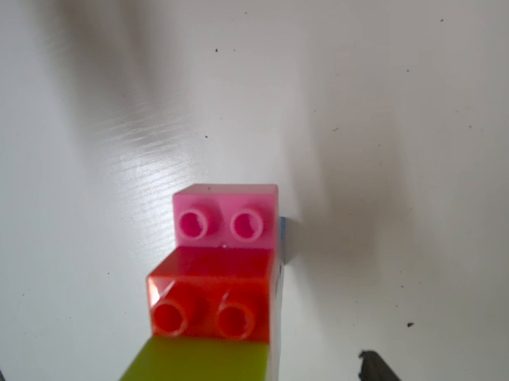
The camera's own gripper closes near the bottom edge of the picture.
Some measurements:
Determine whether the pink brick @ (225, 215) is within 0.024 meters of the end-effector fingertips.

Nope

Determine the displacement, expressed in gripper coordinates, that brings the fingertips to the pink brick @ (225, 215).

0.010 meters left, then 0.048 meters up, then 0.013 meters forward

